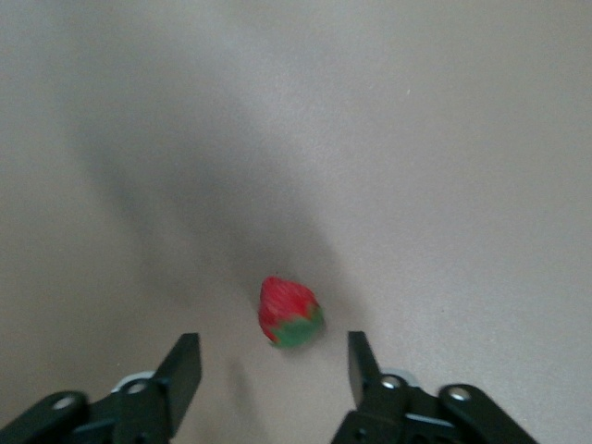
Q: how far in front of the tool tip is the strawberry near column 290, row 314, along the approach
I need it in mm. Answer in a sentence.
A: Along where the gripper points, the separation between its tips and the strawberry near column 290, row 314 is 6 mm.
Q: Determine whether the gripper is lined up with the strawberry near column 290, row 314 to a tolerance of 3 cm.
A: Yes.
